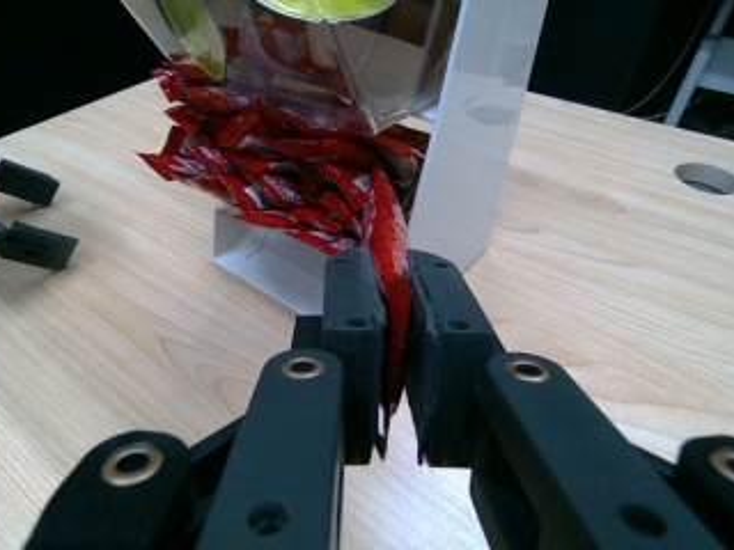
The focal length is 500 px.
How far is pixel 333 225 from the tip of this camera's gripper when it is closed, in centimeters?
10.6

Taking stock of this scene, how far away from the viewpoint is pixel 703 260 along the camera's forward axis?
1.127 ft

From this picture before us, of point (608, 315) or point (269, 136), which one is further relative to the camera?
point (608, 315)

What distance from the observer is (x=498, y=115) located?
25.4 centimetres

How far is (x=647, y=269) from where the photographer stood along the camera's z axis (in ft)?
1.096

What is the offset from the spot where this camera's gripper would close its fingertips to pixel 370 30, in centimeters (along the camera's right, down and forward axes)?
(-0.3, -8.7, 5.0)

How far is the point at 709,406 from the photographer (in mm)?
257

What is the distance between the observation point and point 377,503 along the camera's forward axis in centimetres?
21.5

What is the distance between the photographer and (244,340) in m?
0.281

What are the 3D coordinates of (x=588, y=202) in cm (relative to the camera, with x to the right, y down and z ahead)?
(17.0, -5.6, 39.2)

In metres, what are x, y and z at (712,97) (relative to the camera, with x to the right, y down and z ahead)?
(1.274, -0.658, 1.886)

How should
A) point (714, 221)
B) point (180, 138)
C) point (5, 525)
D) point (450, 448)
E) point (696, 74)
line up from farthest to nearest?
1. point (696, 74)
2. point (714, 221)
3. point (180, 138)
4. point (5, 525)
5. point (450, 448)

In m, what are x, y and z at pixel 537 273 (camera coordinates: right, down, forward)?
(0.110, -0.001, 0.329)

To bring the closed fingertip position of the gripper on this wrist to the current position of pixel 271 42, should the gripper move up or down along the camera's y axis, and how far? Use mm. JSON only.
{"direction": "up", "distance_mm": 92}

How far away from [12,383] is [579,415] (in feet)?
0.949

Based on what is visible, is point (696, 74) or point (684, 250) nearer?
point (684, 250)

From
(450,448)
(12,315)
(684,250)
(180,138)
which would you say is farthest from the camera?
(684,250)

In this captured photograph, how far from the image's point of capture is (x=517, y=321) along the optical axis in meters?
0.296

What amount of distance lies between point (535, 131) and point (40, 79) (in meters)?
1.003

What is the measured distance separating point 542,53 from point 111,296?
168.9cm

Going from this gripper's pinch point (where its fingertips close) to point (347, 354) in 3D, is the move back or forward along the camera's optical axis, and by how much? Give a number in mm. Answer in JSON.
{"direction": "back", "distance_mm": 35}

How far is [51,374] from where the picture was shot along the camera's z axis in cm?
26.0

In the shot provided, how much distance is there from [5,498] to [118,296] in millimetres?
127

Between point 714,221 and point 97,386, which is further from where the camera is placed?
point 714,221

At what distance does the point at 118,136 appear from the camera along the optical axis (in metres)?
0.459

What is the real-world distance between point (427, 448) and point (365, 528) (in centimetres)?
14.7

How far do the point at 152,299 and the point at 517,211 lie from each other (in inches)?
10.41
